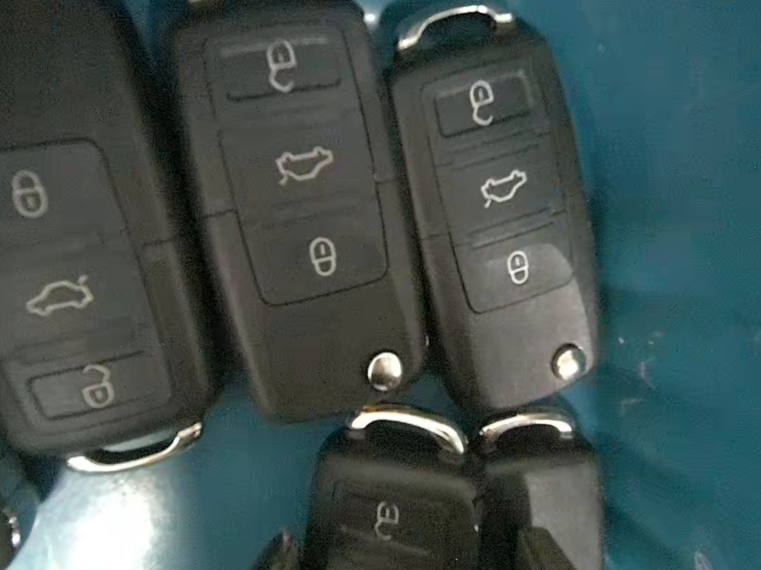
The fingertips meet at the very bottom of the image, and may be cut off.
hand lateral shift for the black buttoned car key at (x=30, y=176): left 0.052 m
the black buttoned car key at (x=30, y=176) vertical offset from gripper line, tool frame: up 0.071 m
